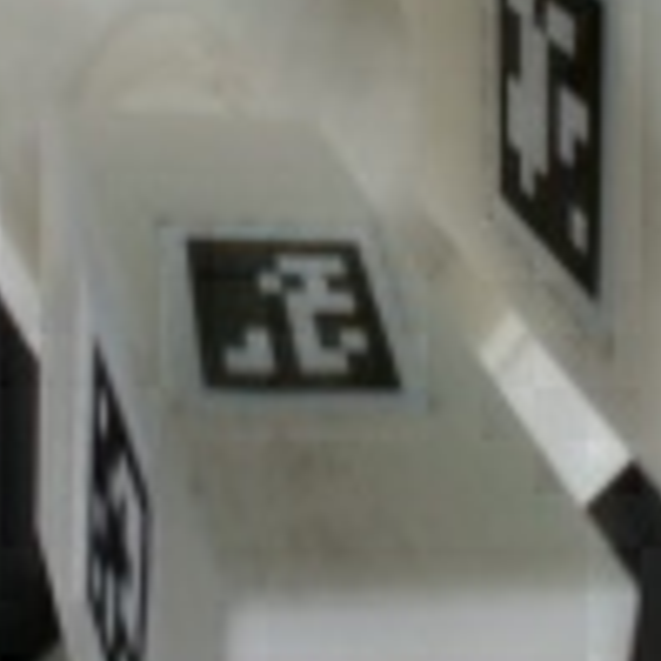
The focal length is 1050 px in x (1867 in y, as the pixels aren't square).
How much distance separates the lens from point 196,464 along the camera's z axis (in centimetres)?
9.2

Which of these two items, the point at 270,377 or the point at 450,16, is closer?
the point at 270,377

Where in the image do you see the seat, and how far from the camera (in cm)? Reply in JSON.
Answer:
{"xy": [143, 76], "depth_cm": 15.4}

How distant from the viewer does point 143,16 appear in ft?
0.530

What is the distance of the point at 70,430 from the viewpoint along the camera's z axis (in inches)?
5.00

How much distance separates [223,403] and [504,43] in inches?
1.90

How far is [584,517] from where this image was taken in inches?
3.71

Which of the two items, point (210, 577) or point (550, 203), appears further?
point (550, 203)

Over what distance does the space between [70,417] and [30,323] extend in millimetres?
26

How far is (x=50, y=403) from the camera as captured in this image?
136mm

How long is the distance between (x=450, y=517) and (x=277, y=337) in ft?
0.077

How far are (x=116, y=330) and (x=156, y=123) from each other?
2.9cm

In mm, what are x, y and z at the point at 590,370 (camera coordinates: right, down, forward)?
(29, 3, 120)

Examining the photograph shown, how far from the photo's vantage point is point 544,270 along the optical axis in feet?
0.415

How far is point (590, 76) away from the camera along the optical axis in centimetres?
11.2

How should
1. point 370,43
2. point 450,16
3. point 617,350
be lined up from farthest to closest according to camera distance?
point 370,43
point 450,16
point 617,350

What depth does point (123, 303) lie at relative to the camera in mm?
109

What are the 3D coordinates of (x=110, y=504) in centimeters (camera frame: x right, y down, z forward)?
(-2.4, 1.0, 11.5)
